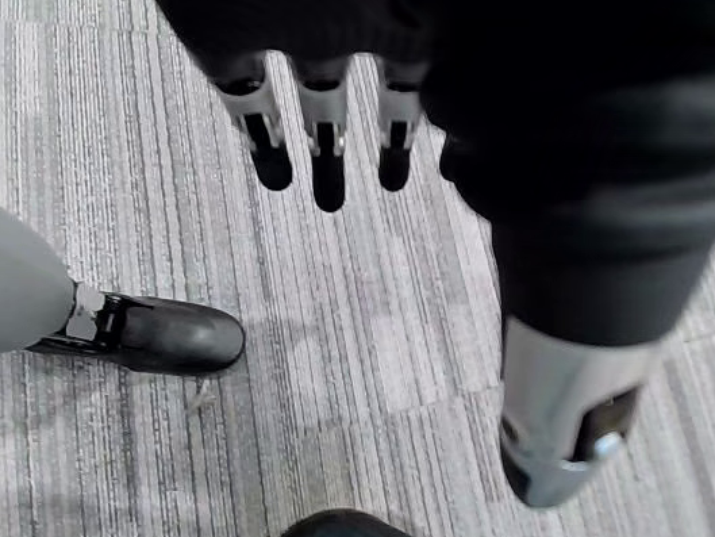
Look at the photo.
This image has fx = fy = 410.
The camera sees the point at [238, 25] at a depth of 6.8 cm.
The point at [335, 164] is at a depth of 16.7 cm.
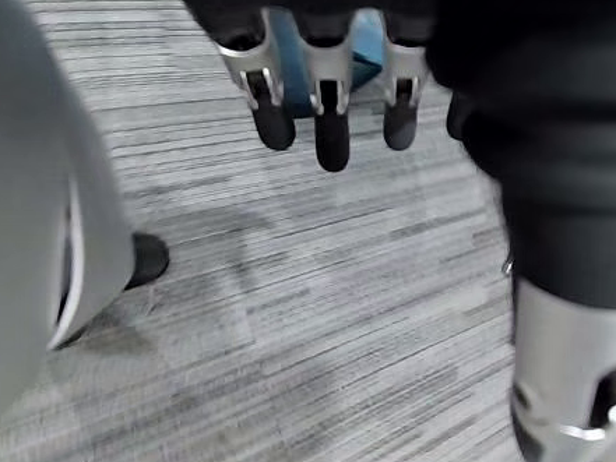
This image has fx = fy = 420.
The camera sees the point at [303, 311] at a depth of 61.2 cm.
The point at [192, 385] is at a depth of 55.4 cm.
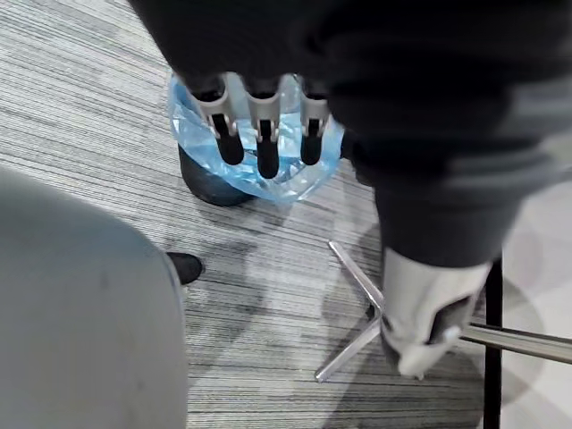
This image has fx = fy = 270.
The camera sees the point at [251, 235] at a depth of 62.2 cm.
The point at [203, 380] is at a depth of 53.9 cm.
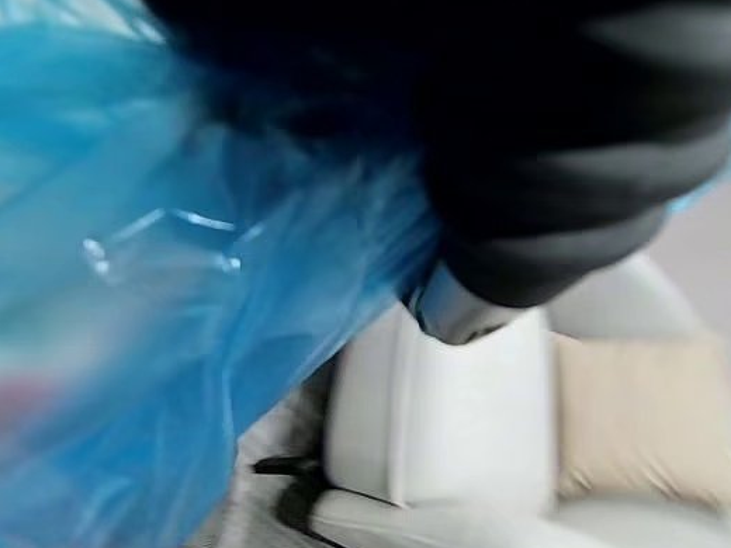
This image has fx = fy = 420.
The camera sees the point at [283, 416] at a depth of 82.8 cm.
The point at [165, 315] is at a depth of 10.1 cm.
